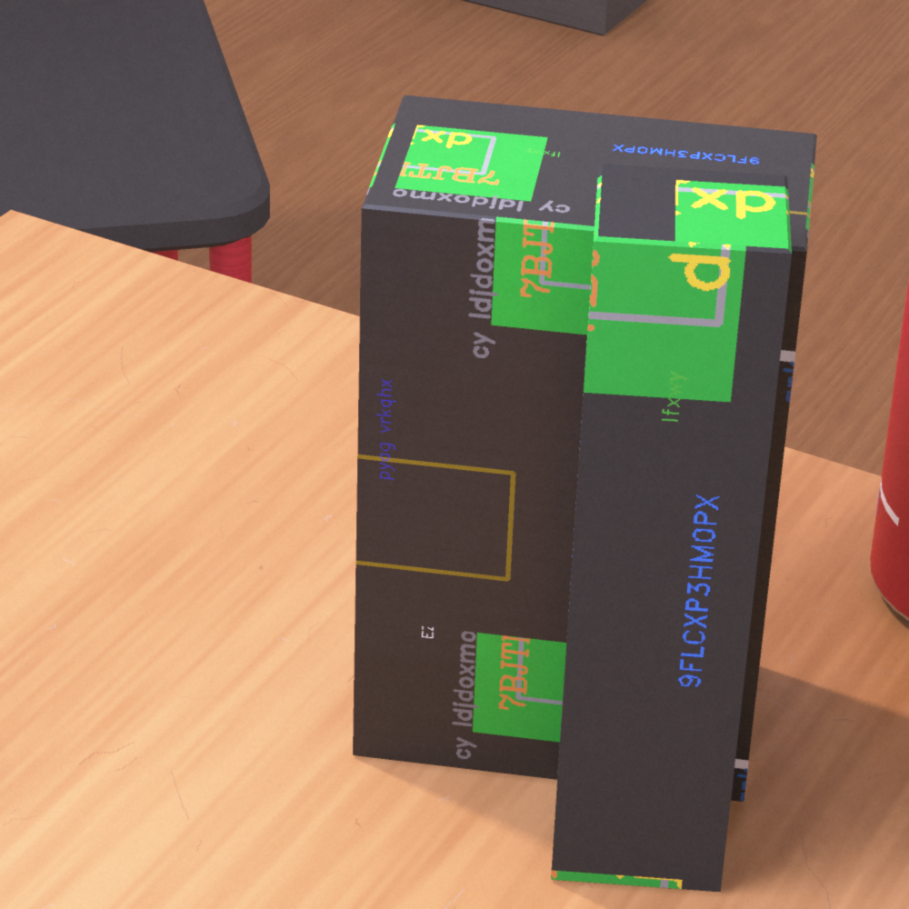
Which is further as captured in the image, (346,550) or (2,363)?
(2,363)

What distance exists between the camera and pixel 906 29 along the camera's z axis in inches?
125.74

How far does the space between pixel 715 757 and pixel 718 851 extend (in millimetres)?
30

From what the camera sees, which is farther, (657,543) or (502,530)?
(502,530)

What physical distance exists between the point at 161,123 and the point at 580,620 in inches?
51.15

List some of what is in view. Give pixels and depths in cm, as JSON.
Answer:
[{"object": "box", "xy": [667, 519], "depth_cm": 64.7}]

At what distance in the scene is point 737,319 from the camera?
617mm

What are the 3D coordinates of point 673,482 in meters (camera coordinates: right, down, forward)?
(0.050, 0.006, 0.641)

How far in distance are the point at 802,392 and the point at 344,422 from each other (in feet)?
5.51

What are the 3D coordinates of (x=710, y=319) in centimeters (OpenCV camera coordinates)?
(5.6, -3.0, 61.7)

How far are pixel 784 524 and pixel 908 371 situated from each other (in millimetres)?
90

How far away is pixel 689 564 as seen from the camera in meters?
0.65

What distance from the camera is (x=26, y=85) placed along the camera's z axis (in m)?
1.96

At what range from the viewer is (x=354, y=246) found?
2.73 meters

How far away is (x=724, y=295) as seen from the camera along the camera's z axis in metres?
0.61

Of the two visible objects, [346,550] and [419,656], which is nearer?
[419,656]

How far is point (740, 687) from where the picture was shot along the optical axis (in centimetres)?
67.2

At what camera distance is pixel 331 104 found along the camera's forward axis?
2985 millimetres
